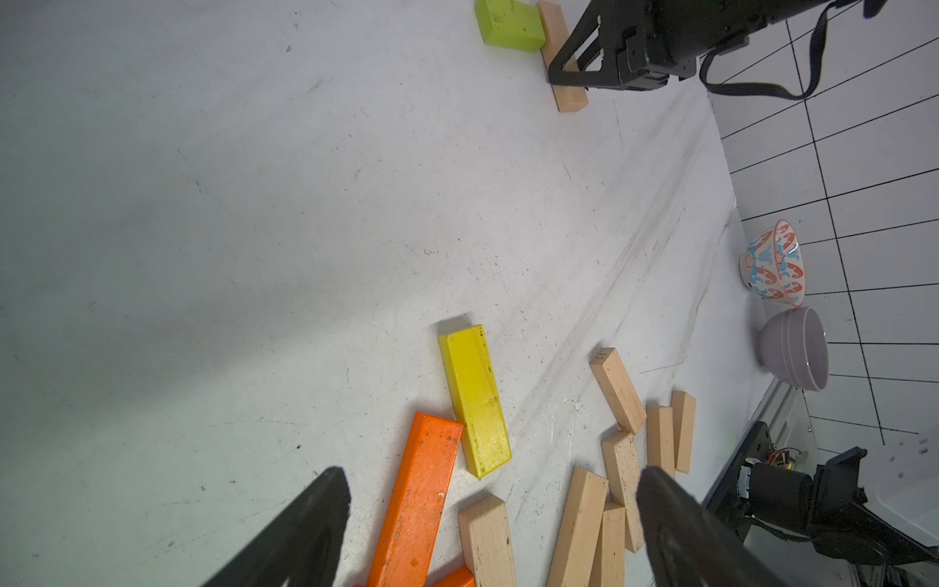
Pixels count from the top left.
(1) what depth is the lime-green block near [510, 21] at
Use a full sentence.
Solution: From the lens, the lime-green block near [510, 21] is about 269mm away.
(2) Does aligning the hand with the yellow block near [464, 347] involve moving right? True or false?
Solution: false
(3) Tell me the along-axis distance from the gripper's tips to the yellow block near [464, 347]. Use a full sentence.
Solution: Depth-wise, along the approach, the yellow block near [464, 347] lies in front of the fingers by 115mm.
(4) Teleop check — nudging the hand 30mm forward, would it still be short of the orange block near [418, 496]? True or false?
Solution: true
(5) how far left-right is the orange block near [418, 496] relative to the hand
Use a full sentence.
Solution: In the left-right direction, the orange block near [418, 496] is displaced from the claw by 38mm to the left.
(6) From the wrist camera, does the lime-green block near [510, 21] show up left or right of the gripper? Use a full sentence.
Solution: Relative to my fingers, the lime-green block near [510, 21] is on my right.
